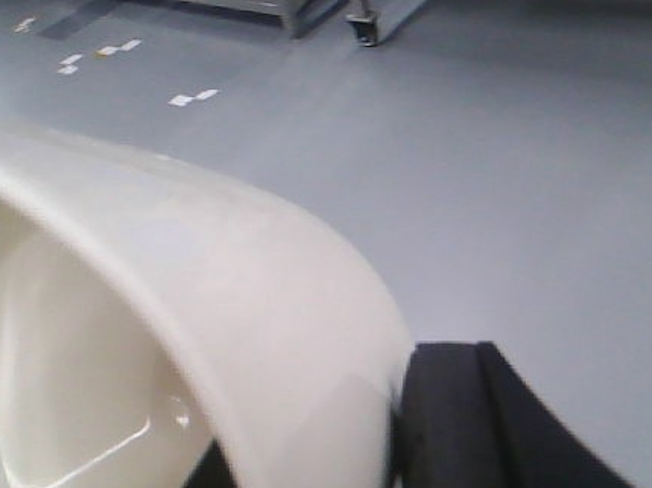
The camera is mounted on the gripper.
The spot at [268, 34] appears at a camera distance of 239.3 centimetres.
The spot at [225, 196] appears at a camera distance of 14.4 centimetres.
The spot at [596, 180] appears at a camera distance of 155.2 centimetres.
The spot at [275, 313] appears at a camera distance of 11.3 centimetres.
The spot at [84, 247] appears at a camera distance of 9.9 centimetres.
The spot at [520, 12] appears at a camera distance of 211.6 centimetres.
